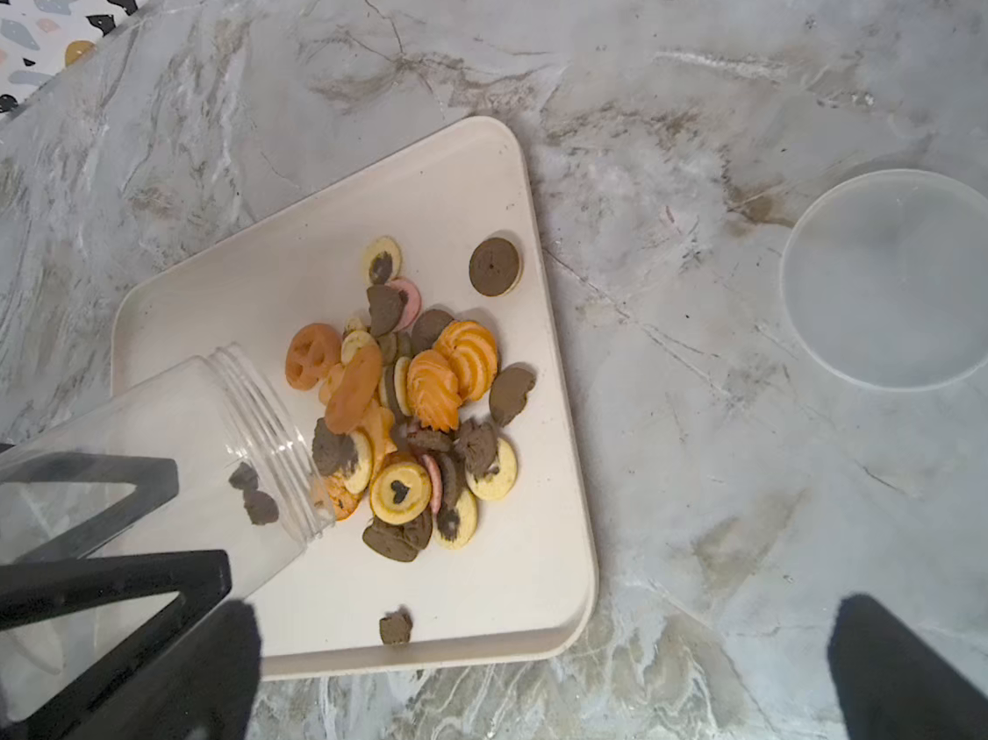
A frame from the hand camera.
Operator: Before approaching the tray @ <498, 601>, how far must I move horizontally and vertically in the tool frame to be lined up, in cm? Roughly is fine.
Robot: 3 centimeters left, 18 centimeters down.
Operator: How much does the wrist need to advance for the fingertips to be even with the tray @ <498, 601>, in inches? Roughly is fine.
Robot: 5 inches.
